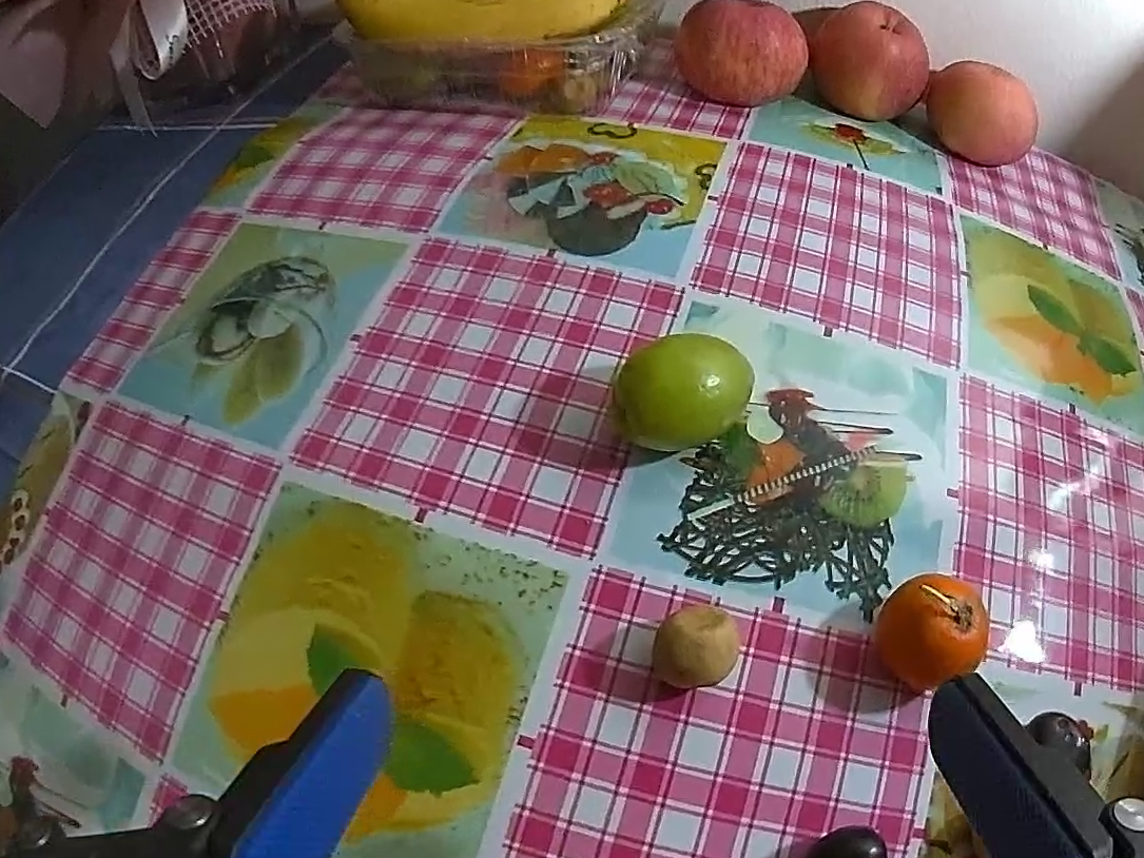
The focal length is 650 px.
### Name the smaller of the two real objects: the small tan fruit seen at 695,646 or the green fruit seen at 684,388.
the small tan fruit

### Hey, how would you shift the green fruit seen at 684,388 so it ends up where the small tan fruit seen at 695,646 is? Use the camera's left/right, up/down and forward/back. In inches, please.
right: 0.1 in; down: 3.0 in; back: 1.0 in

